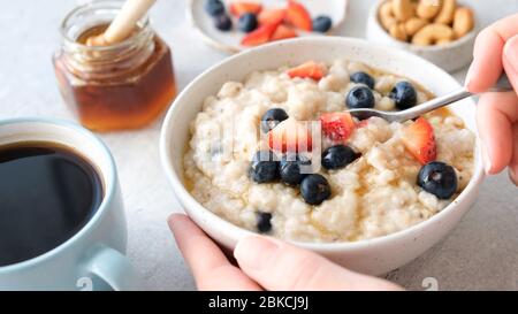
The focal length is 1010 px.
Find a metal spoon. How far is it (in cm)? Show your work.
Pixel: (429, 104)
Opposite edges: (352, 115), (510, 84)
Apparent span = sqrt((510 - 352)**2 + (115 - 84)**2) = 161 px
Real span ~ 8.2 cm
Depth = focal length * real span / apparent span = 1010 * 8.2 / 161 = 51.4 cm
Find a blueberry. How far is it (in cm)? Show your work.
Pixel: (437, 180)
Opposite edges: (421, 168), (456, 191)
Apparent span = sqrt((456 - 421)**2 + (191 - 168)**2) = 42 px
Real span ~ 2.0 cm
Depth = focal length * real span / apparent span = 1010 * 2.0 / 42 = 48.1 cm
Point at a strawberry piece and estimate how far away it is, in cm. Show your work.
Pixel: (420, 140)
Opposite edges: (413, 122), (427, 162)
Apparent span = sqrt((427 - 413)**2 + (162 - 122)**2) = 42 px
Real span ~ 2.1 cm
Depth = focal length * real span / apparent span = 1010 * 2.1 / 42 = 50.5 cm
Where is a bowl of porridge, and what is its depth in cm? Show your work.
Pixel: (324, 151)
Opposite edges: (162, 132), (482, 171)
Apparent span = sqrt((482 - 162)**2 + (171 - 132)**2) = 322 px
Real span ~ 16.0 cm
Depth = focal length * real span / apparent span = 1010 * 16.0 / 322 = 50.2 cm
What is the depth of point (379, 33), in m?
0.646
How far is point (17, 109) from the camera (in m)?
0.625
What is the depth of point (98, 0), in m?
0.621
